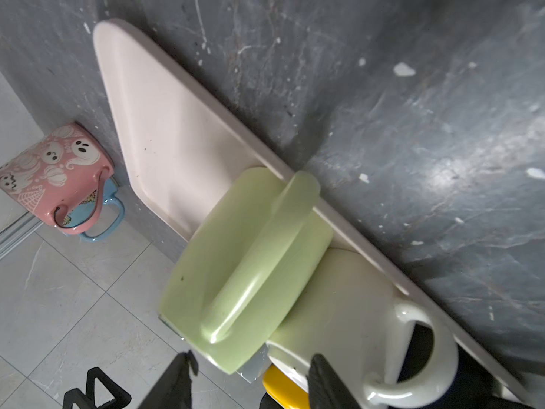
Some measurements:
> Adding atmospheric haze in post, where far objects fade toward gray, which of the mug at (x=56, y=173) or the handle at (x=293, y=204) would fade more toward gray? Format: JSON
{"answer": "the mug"}
> For the shortest reach from an image edge to the mug, should the arm enter from the left or right edge? Format: JSON
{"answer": "left"}
> Is it false that the mug is closer to the camera than the handle? Format: JSON
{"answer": "yes"}
> A tray lid slides in from the camera's right side. Which is hidden last: the mug or the handle? Format: JSON
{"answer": "the mug"}
